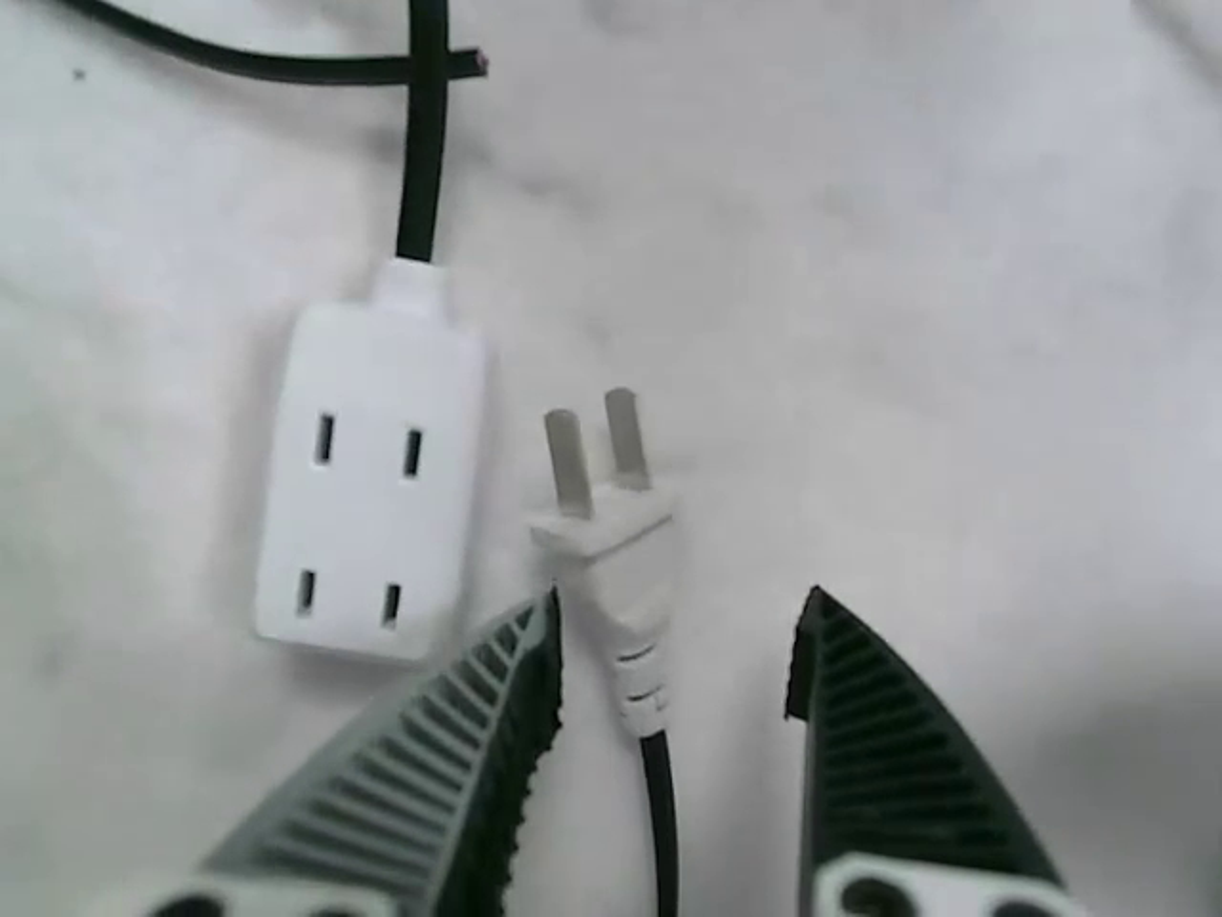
check: width of the white outlet socket < 1.9 centimeters? Answer yes or no. -> No
How long do you think the white outlet socket is? -> 6.3 centimeters
How far does the white two-prong plug lie from the point of view of this shot? -> 13.7 centimeters
